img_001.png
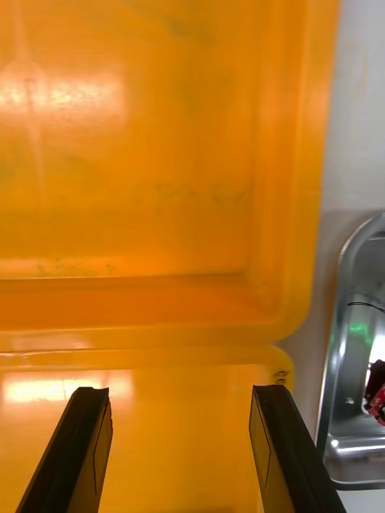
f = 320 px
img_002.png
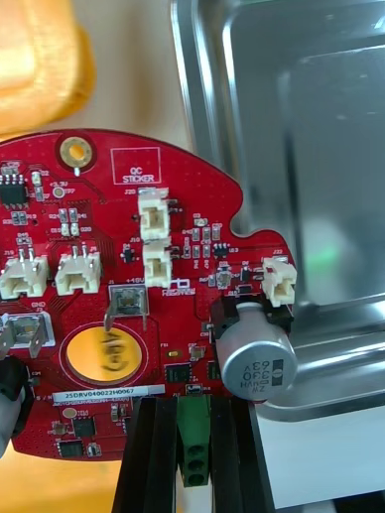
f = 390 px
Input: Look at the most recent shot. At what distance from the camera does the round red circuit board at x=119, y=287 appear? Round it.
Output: 4 in
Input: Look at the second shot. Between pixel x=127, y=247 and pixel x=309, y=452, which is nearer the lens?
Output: Pixel x=127, y=247
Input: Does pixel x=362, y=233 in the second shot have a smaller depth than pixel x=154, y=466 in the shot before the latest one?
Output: Yes
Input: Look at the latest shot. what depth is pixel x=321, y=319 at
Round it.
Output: 10 in
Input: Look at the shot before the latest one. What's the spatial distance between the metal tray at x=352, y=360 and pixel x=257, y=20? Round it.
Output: 11 in
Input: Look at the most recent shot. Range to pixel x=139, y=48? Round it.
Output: 7 in
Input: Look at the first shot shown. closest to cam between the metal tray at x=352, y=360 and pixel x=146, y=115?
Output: Pixel x=146, y=115
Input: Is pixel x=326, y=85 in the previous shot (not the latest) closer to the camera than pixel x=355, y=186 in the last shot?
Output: Yes
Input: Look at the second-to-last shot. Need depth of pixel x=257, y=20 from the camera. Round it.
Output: 8 in
